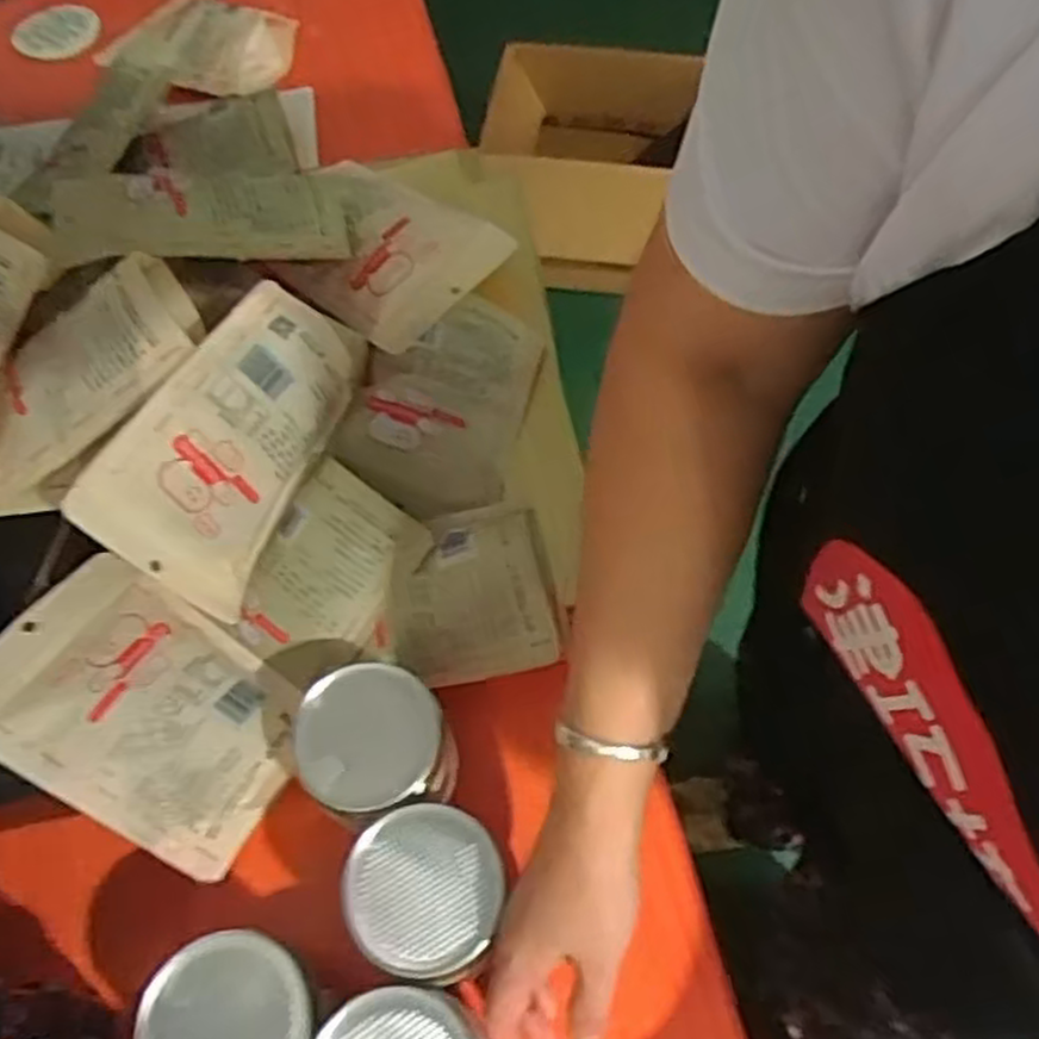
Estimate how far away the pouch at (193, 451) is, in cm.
57.4
